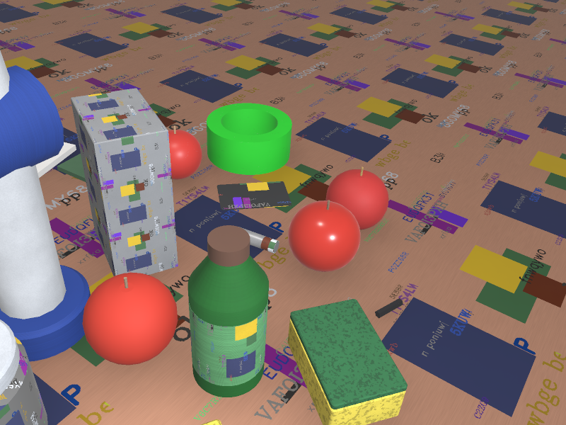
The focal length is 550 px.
Query: ok so the box @ (128, 180) and the card @ (252, 195), which one is further away from the camera in this shot
Format: JSON
Result: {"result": "card"}
Query: how far away is the bottle @ (228, 315) from the camera in this shot
(Unit: inches) Round it. Format: JSON
Result: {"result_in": 15}
Query: What distance is the spot at (114, 184) from the camera at in inches? Round it. Format: JSON
Result: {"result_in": 19}
